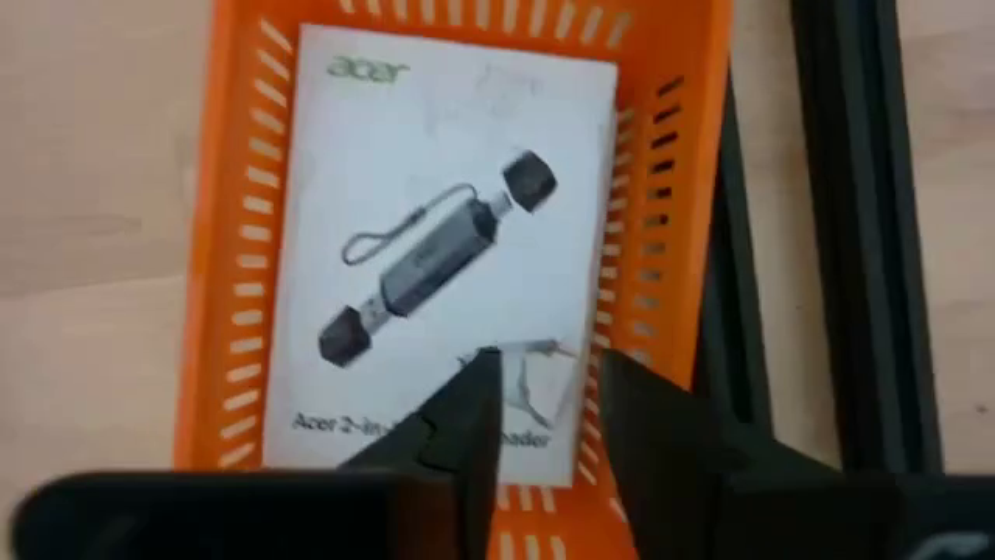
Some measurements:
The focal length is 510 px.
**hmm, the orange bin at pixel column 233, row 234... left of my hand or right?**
left

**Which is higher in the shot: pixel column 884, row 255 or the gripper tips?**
pixel column 884, row 255

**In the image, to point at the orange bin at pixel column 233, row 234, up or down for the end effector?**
up

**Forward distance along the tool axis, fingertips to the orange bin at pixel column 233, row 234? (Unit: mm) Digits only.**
20

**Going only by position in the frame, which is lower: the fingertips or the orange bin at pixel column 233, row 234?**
the fingertips

